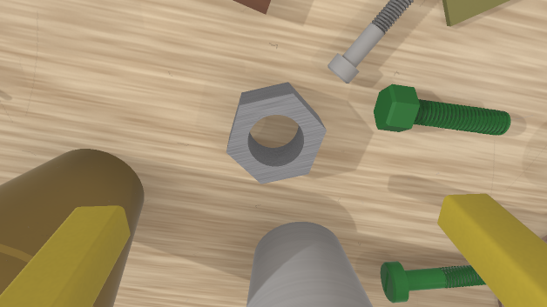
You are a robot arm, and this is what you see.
**Question:** From the camera's viewpoint, is the cup located at 50,204 closer in than the nut located at 283,156? (Y/N)
**Answer:** Y

**Question:** what is distance of the spot at 193,68 to the camera
Measure in millimetres. A rough figure will do.
**Answer:** Around 143 mm

**Question:** distance from camera to the spot at 243,283 in millimetres? A rough figure will do.
**Answer:** Around 201 mm

**Question:** I'd like to know the distance between the bolt located at 368,39 and the cup located at 50,204. Measure in millimetres. A rough figure will do.
**Answer:** Around 133 mm

**Question:** Is the bolt located at 368,39 or is the spot at 199,288 the farther one from the camera?
**Answer:** The spot at 199,288

**Question:** How far is the spot at 374,265 from me, looking through this camera in millimetres? A rough figure will do.
**Answer:** Around 200 mm

**Question:** I need to know which is nearer the camera, the spot at 457,254 or the spot at 242,16.
**Answer:** The spot at 242,16

**Question:** How far is the nut located at 283,156 located from the spot at 243,283 in millimetres? A rough figure will do.
**Answer:** Around 97 mm

